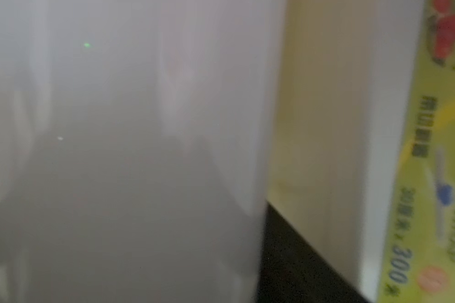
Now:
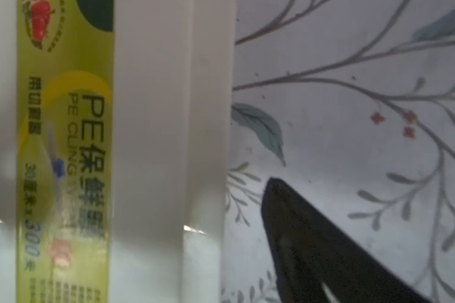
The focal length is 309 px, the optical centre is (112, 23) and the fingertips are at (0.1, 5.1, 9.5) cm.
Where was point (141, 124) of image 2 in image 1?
out of view
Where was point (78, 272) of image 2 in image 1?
[454, 300]
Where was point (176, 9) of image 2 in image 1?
out of view
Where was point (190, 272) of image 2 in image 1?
out of view
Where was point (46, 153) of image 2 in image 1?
[431, 177]
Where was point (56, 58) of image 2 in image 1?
out of view
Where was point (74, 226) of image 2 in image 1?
out of view
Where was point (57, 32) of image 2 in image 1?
out of view
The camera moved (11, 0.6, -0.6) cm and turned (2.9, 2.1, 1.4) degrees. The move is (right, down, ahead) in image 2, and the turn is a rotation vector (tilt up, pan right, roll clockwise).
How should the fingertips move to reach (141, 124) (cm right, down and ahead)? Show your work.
Same point in image 1: out of view, so can't triangulate
Depth ≈ 9.0 cm
Right of the camera ≈ 0.8 cm
Down from the camera ≈ 2.8 cm
Offset = (right, down, depth) - fingertips = (0.8, 2.8, 9.0) - (0.1, 5.1, 9.5) = (0.7, -2.3, -0.5) cm
Would closing now pinch that exact spot? no
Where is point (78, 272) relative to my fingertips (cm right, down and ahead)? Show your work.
Same point in image 1: (454, 300)
Lens distortion: small
Corrected for the turn = (454, 300) rotated by (-2.9, -2.1, -1.4) degrees = (451, 309)
Parallax in x = 451 - 78 = 373 px
Pixels from centre = 451 - 112 = 339 px
Depth = (focal length * move right - pixels from centre * move ahead) / parallax = (309 * 11 - 339 * (-0.6)) / 373 = (3399 - (-203.4)) / 373 = 3602.4 / 373 = 9.7 cm
Right of the camera ≈ -1.1 cm
Down from the camera ≈ 7.3 cm
Offset = (right, down, depth) - fingertips = (-1.1, 7.3, 9.7) - (0.1, 5.1, 9.5) = (-1.2, 2.2, 0.2) cm
Would closing now pinch that exact spot? no
